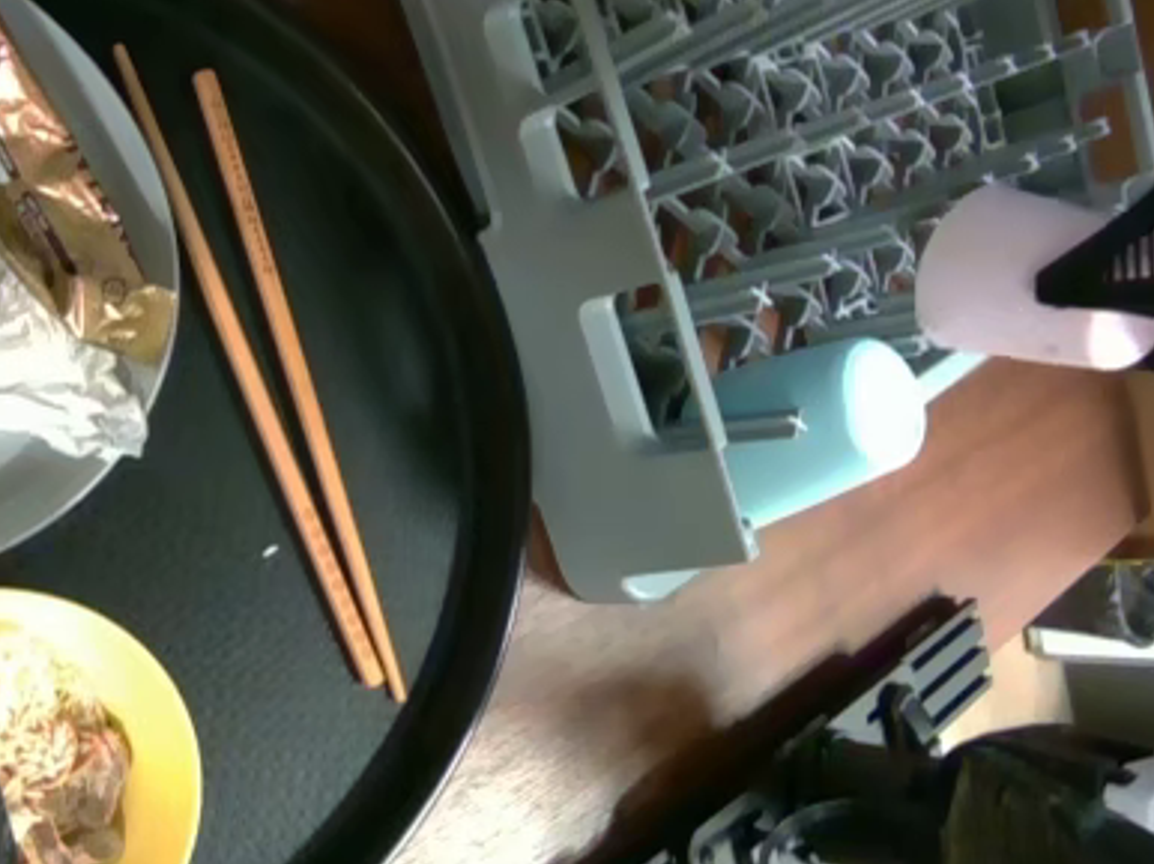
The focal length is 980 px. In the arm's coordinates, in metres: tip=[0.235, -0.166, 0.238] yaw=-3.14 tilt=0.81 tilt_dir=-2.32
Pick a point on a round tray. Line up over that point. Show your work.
Round tray: at (174, 554)
Going straight down, the gripper lands at: (18, 637)
Error right in the picture ≈ 0.051 m
Error up in the picture ≈ 0.025 m
Picture right, in the arm's axes = (cos(yaw), sin(yaw)) = (cos(-3.14), sin(-3.14)) = (-1.000, -0.002)
Picture up, in the arm's axes = (-sin(yaw), cos(yaw)) = (0.002, -1.000)
Move = error right * picture right + error up * picture up = 0.051 * (-1.000, -0.002) + 0.025 * (0.002, -1.000) = (-0.051, -0.025) m
Target = tip + move = (0.235, -0.166) + (-0.051, -0.025) = (0.184, -0.191) m
Distance to move = sqrt((-0.051)^2 + (-0.025)^2) = 0.057 m
Lined up before moving (within 0.02 m)? 0.057 >= 0.02, so no
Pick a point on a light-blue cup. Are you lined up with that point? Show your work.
Light-blue cup: at (847, 384)
Going straight down, the gripper lands at: (18, 637)
Error right in the picture ≈ 0.286 m
Error up in the picture ≈ 0.098 m
Picture right, in the arm's axes = (cos(yaw), sin(yaw)) = (cos(-3.14), sin(-3.14)) = (-1.000, -0.002)
Picture up, in the arm's axes = (-sin(yaw), cos(yaw)) = (0.002, -1.000)
Move = error right * picture right + error up * picture up = 0.286 * (-1.000, -0.002) + 0.098 * (0.002, -1.000) = (-0.286, -0.099) m
Target = tip + move = (0.235, -0.166) + (-0.286, -0.099) = (-0.051, -0.265) m
Distance to move = sqrt((-0.286)^2 + (-0.099)^2) = 0.303 m
Lined up (within 0.02 m)? 0.303 >= 0.02, so no
